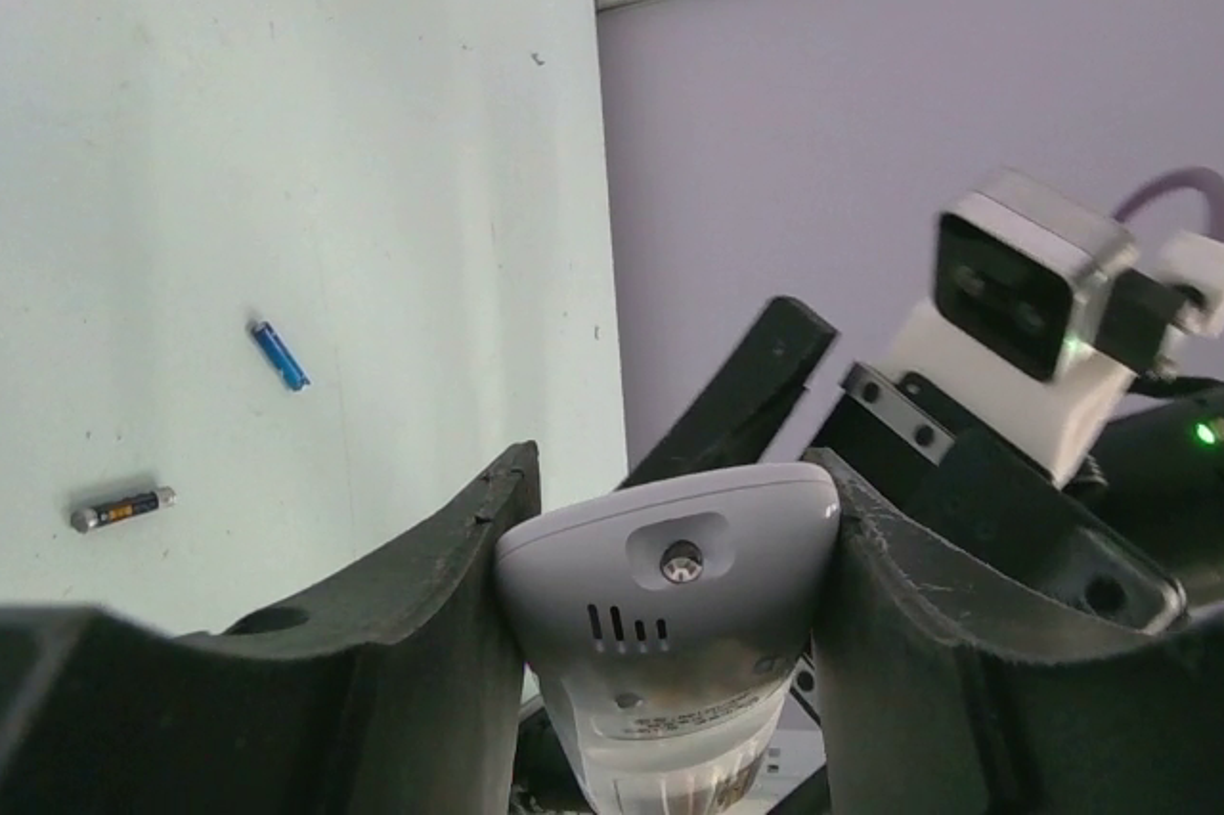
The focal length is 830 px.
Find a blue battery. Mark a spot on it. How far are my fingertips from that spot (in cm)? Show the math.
Where the fingertips would meet: at (676, 462), depth ~ 14.9 cm
Blue battery: at (264, 335), depth ~ 44.6 cm
Forward = object depth - fingertip depth = 44.6 - 14.9 = 29.7 cm
Right of the fingertips ~ -22.8 cm
Down from the fingertips ~ -3.1 cm
Straight-line distance = sqrt(forward**2 + right**2 + down**2) = sqrt(29.7**2 + (-22.8)**2 + (-3.1)**2) = 37.6 cm
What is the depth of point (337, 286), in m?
0.508
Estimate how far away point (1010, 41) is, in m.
0.855
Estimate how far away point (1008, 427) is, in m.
0.221
